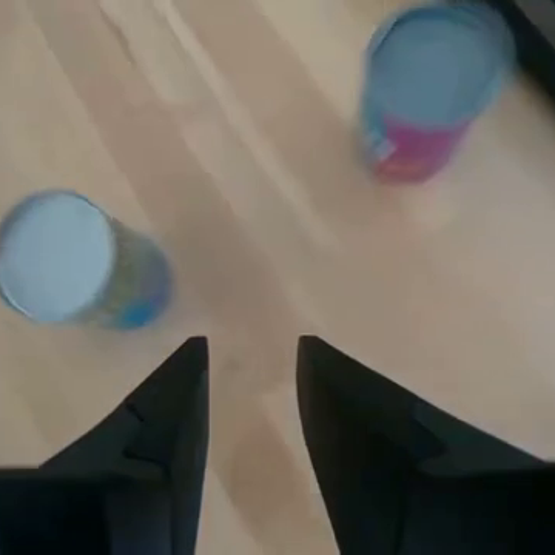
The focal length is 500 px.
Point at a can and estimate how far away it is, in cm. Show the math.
Pixel: (79, 269)
Edge pixels: (76, 323), (87, 199)
Apparent span = sqrt((87 - 76)^2 + (323 - 199)^2) = 124 px
Physical span: about 6.0 cm
Distance from the camera = focal length * physical span / apparent span = 500 * 6.0 / 124 = 24.2 cm
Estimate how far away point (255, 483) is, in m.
0.300
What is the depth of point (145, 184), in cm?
34.3
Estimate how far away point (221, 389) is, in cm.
31.3
